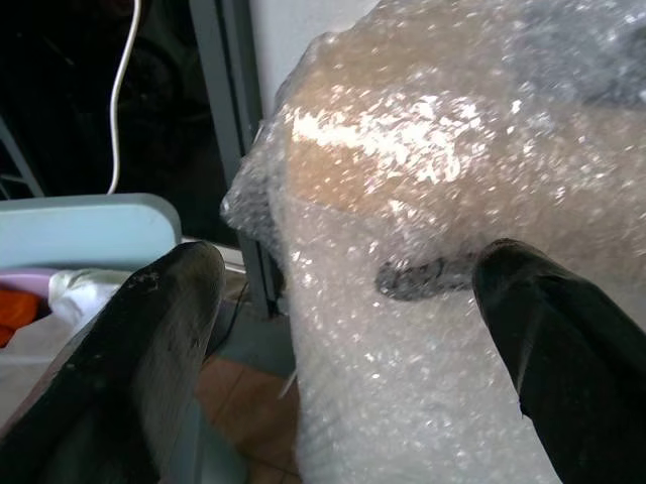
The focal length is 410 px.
Which of the spot at pixel (399, 443) and the spot at pixel (354, 255) is at the greater distance from the camera? Reply in plain English.
Seen from the camera, of the spot at pixel (399, 443) and the spot at pixel (354, 255) the further one is the spot at pixel (399, 443).
is the spot at pixel (327, 226) closer than 0.3 m to the camera
(Y/N)
Y
Which is nearer to us in this shot, the spot at pixel (218, 360) or the spot at pixel (525, 56)? Reply in plain English.
Between the spot at pixel (218, 360) and the spot at pixel (525, 56), the lens is nearest to the spot at pixel (525, 56).
Estimate the distance that separates the spot at pixel (327, 226) and the spot at pixel (525, 56). Reply in plain English.
distance from the spot at pixel (327, 226) to the spot at pixel (525, 56) is roughly 0.093 m
How far is the spot at pixel (410, 255) from me, looking through this camera? Reply in plain English.
The spot at pixel (410, 255) is at a depth of 0.156 m.
How far does the spot at pixel (218, 360) sit from the spot at pixel (354, 255)? Reply in plain English.
A straight line from the spot at pixel (354, 255) to the spot at pixel (218, 360) would be 0.862 m long.
